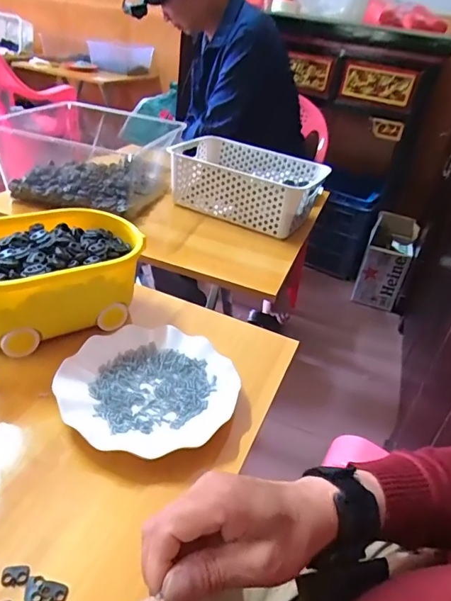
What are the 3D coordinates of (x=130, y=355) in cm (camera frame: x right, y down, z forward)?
(-11.1, 6.4, 50.9)

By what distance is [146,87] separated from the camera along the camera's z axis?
2314mm

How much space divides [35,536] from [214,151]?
0.900 m

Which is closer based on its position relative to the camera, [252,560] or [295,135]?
[252,560]

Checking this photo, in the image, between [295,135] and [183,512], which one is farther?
[295,135]

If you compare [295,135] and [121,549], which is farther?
[295,135]

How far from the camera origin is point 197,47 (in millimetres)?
1270

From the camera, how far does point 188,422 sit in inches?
17.53

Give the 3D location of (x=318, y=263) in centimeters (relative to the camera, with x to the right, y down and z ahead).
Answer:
(39.0, -15.6, 184.8)

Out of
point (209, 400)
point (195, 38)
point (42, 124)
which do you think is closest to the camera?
point (209, 400)

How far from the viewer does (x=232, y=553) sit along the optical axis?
269 mm

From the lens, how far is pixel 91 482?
391mm

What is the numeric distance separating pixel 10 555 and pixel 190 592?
6.37 inches

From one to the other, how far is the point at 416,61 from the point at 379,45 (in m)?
0.136

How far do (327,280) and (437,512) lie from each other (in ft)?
4.854

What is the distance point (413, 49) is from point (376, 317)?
909mm

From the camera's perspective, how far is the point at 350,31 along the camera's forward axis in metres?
1.451

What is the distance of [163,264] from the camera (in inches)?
29.81

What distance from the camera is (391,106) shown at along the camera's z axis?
62.50 inches

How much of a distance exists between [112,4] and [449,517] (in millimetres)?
2781

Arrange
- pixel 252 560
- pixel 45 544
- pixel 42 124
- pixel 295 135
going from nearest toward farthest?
pixel 252 560
pixel 45 544
pixel 295 135
pixel 42 124

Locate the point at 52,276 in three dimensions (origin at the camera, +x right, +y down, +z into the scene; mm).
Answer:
(-185, -26, 466)

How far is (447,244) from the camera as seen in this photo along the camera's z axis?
1522 millimetres
